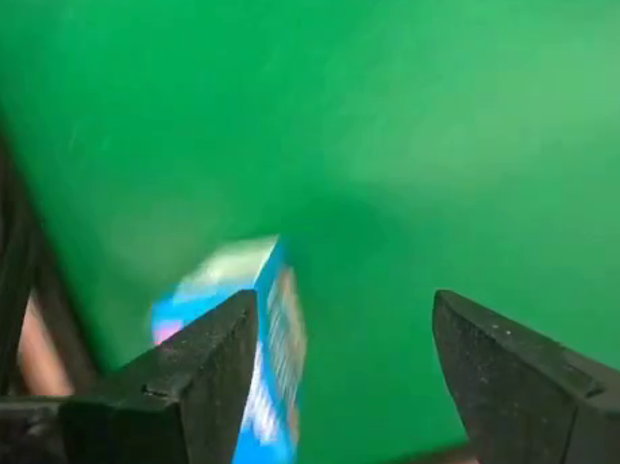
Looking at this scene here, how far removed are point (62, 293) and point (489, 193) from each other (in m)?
0.275

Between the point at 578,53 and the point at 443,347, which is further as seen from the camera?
the point at 578,53

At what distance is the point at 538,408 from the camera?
0.215ft

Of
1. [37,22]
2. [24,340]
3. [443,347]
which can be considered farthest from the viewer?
[24,340]

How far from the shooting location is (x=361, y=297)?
287mm

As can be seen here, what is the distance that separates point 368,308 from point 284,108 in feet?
0.453

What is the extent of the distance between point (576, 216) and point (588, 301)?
0.058m

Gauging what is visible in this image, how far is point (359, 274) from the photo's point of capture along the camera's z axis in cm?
28.4

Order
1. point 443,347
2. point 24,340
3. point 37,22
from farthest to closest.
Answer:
1. point 24,340
2. point 37,22
3. point 443,347

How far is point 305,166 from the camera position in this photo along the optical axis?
0.891 feet

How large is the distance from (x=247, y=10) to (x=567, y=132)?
0.680 feet

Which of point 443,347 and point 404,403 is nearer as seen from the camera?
point 443,347

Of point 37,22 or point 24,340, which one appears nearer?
point 37,22

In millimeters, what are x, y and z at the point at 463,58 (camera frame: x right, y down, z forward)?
(92, -104, 260)

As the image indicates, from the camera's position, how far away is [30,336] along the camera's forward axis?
27.5 centimetres

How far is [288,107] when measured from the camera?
265 mm

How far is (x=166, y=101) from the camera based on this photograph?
0.264 meters

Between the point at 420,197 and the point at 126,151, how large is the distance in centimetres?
18.6

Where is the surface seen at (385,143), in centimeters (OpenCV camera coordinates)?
(4.6, -5.4, 26.9)

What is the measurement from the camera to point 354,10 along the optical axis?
0.255 m

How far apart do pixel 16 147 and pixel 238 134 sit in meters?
0.138

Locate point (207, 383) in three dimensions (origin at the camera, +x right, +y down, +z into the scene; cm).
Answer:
(-1.6, 2.4, 6.9)

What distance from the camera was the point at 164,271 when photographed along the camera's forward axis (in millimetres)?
284
